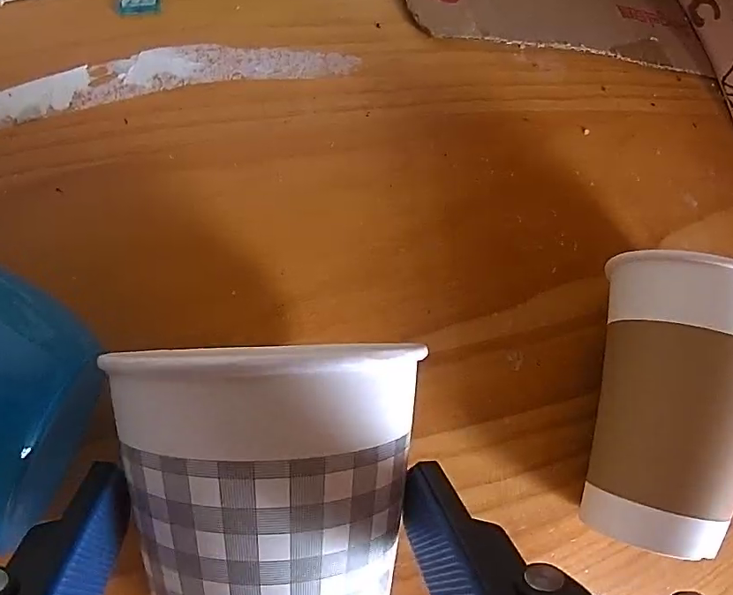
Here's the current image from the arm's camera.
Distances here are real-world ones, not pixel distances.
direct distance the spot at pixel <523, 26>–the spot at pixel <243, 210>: 15 cm.
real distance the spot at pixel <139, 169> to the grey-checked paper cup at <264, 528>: 12 cm.
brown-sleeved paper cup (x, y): <689, 402>
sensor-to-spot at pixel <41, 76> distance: 15 cm.
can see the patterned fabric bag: False.
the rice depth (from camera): Not in this picture.
